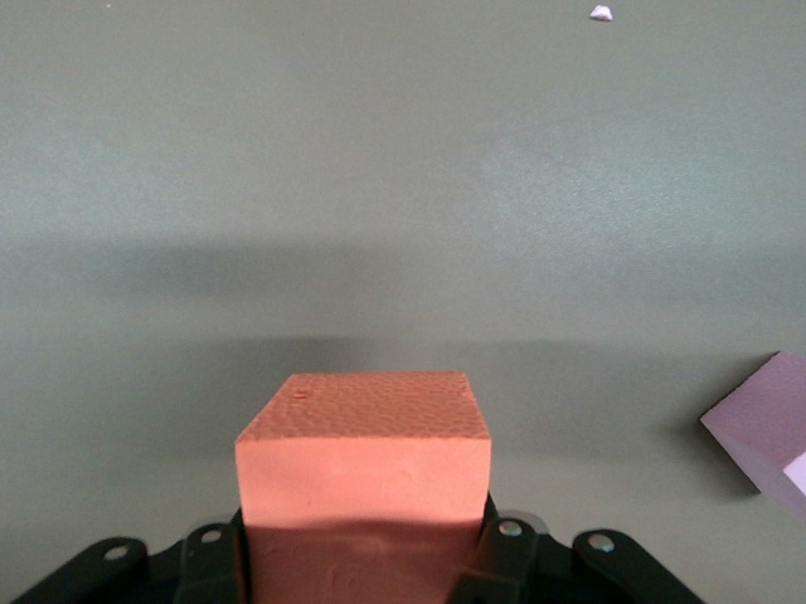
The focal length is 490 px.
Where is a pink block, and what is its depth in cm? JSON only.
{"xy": [757, 422], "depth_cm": 24.4}
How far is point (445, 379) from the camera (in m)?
0.167
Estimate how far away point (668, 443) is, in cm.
27.6
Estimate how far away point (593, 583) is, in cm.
9.9
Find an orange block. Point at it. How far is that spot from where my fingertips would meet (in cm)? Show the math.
Where the fingertips would meet: at (374, 481), depth ≈ 16.4 cm
Orange block: at (365, 466), depth ≈ 10.8 cm
Forward = object depth - fingertip depth = 10.8 - 16.4 = -5.6 cm
Right of the fingertips ≈ 0.2 cm
Down from the fingertips ≈ -2.4 cm
Total distance = √(forward² + right² + down²) = √((-5.6)² + 0.2² + (-2.4)²) = 6.1 cm
